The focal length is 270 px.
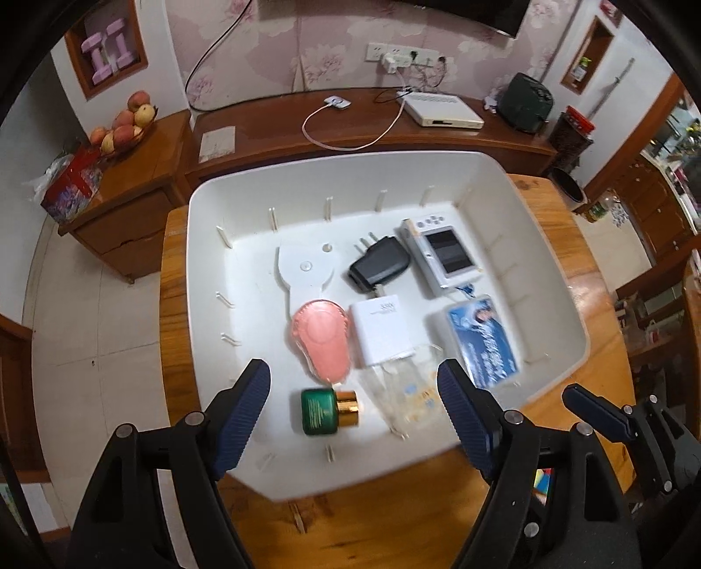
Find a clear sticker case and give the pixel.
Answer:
(410,394)

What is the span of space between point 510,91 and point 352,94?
0.801 meters

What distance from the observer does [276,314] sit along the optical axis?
24.2 cm

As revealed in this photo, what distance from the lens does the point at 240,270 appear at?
0.253m

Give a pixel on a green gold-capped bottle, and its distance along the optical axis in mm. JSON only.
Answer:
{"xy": [327, 412], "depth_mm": 180}

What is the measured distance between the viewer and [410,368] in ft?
0.758

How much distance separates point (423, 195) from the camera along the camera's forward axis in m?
0.291

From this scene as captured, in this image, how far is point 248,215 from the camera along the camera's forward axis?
240 millimetres

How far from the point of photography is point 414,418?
19.0 centimetres

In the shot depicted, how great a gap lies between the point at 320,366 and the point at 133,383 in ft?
3.292

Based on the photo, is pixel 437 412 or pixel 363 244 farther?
pixel 363 244

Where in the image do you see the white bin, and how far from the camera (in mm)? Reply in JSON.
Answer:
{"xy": [543, 245], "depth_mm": 211}

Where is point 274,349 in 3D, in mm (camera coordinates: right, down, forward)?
(-68, 50, 230)

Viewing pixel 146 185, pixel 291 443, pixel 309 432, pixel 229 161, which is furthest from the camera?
pixel 229 161

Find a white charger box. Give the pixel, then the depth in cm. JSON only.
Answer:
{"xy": [381, 333], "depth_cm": 21.9}

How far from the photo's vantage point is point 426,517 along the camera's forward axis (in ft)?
0.601

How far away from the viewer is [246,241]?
264 mm

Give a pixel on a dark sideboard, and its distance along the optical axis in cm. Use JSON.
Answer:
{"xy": [351, 127], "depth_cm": 78.6}

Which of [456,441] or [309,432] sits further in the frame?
[309,432]

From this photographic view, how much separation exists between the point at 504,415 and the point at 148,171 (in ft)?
2.742

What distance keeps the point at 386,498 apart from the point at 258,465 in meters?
0.118

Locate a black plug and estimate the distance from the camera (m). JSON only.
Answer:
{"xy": [379, 265], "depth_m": 0.247}

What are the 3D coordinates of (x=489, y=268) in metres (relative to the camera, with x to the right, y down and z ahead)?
(0.163, -0.029, 0.287)
